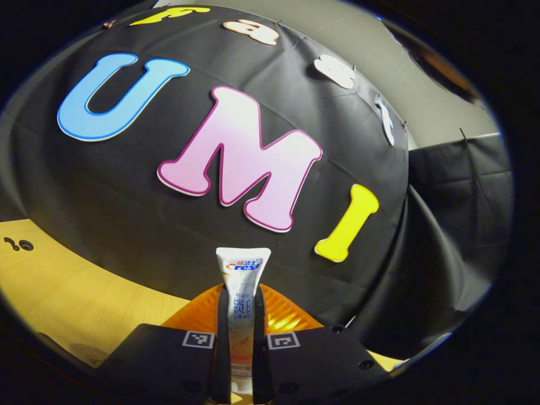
Measured from the camera, the farther of the point at (x=200, y=109) and the point at (x=199, y=290) is the point at (x=199, y=290).
Measured from the camera, the farther of the point at (x=345, y=86) and the point at (x=268, y=179) is the point at (x=345, y=86).
Measured from the camera, the farther of the point at (x=155, y=125) and the point at (x=239, y=90) is the point at (x=239, y=90).
